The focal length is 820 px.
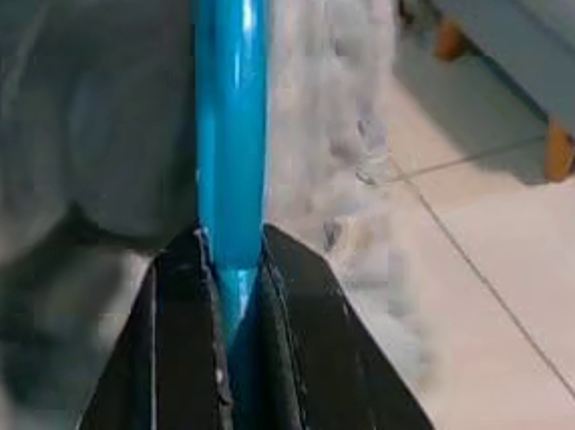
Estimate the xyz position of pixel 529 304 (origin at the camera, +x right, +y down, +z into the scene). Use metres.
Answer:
(0.294, 0.107, 1.079)

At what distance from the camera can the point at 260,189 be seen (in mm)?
95

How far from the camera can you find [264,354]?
0.084 m

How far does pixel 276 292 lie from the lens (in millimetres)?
88

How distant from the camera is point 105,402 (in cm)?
7.5

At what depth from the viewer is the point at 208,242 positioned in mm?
92

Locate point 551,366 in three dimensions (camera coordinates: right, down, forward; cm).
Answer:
(30.4, 17.4, 103.2)

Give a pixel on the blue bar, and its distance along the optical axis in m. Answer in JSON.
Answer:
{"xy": [234, 51], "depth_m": 0.092}

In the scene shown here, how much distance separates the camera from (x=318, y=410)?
7.4 cm

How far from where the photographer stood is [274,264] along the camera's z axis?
0.305ft

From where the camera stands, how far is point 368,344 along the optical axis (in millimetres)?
84
